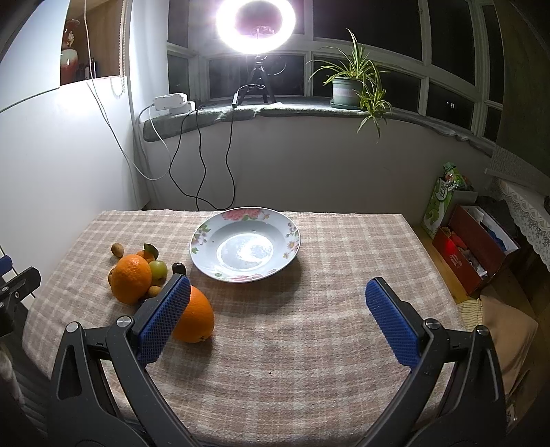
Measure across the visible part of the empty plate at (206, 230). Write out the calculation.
Actual size ≈ 17.6 cm
Edges: (190, 254), (300, 234)
Size in pixels = √((300 − 190)² + (254 − 234)²) = 112 px
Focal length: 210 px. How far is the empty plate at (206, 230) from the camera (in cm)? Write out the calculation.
Distance = focal length × actual size ÷ size in pixels = 210 × 17.6 ÷ 112 = 33.0 cm
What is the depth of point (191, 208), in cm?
77.7
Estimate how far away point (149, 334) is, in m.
0.06
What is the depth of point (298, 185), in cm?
72.3
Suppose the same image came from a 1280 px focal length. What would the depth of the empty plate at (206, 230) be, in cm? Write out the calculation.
Distance = focal length × actual size ÷ size in pixels = 1280 × 17.6 ÷ 112 = 201.1 cm
